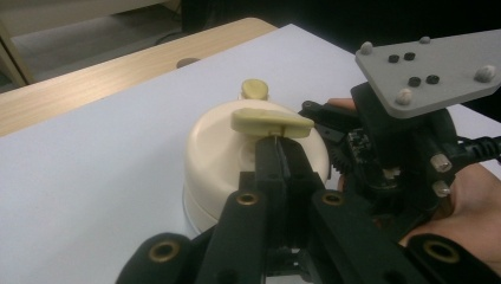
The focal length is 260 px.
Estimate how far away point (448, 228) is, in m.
0.117
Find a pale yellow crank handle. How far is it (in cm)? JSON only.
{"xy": [272, 121], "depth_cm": 9.6}
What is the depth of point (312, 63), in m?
0.434
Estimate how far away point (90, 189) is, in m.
0.223
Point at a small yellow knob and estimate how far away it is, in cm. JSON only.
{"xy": [255, 89], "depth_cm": 17.2}
